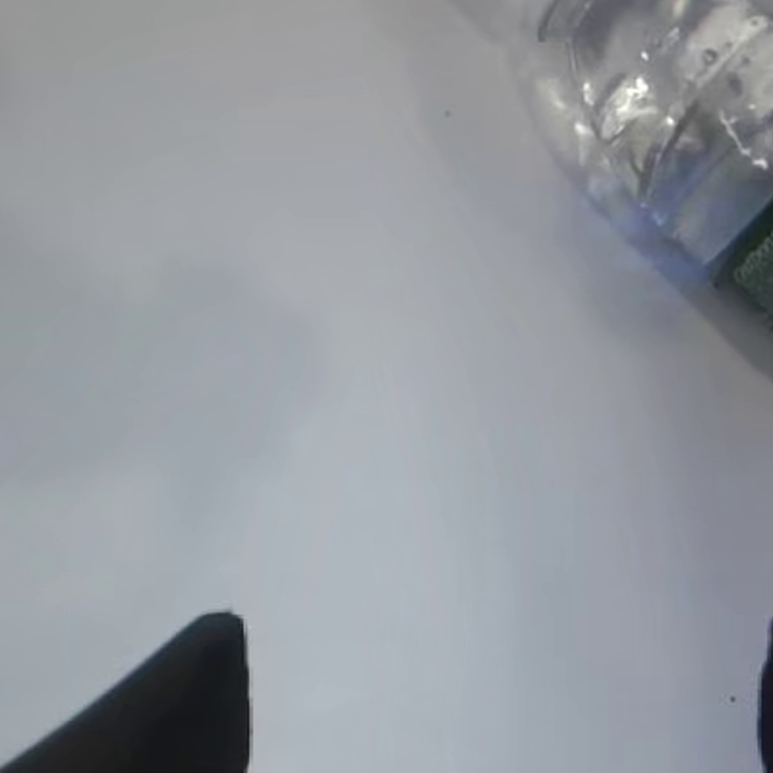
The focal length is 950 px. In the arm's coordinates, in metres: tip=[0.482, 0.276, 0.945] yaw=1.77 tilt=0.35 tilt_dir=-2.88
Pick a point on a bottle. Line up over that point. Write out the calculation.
Bottle: pixel (706, 122)
Where the gripper would land: (507, 523)
Gap right in the image ≈ 0.050 m
Gap up in the image ≈ 0.108 m
Image right, in the arm's axes = (cos(yaw), sin(yaw)) = (cos(1.77), sin(1.77)) = (-0.198, 0.980)
Image up, in the arm's axes = (-sin(yaw), cos(yaw)) = (-0.980, -0.198)
Move = gap right × image right + gap up × image up = 0.050 × (-0.198, 0.980) + 0.108 × (-0.980, -0.198) = (-0.116, 0.028) m
Target = tip + move = (0.482, 0.276) + (-0.116, 0.028) = (0.366, 0.304) m
Distance to move = √((-0.116)² + 0.028²) = 0.119 m
Lined up already (within 0.02 m)? 0.119 ≥ 0.02, so no
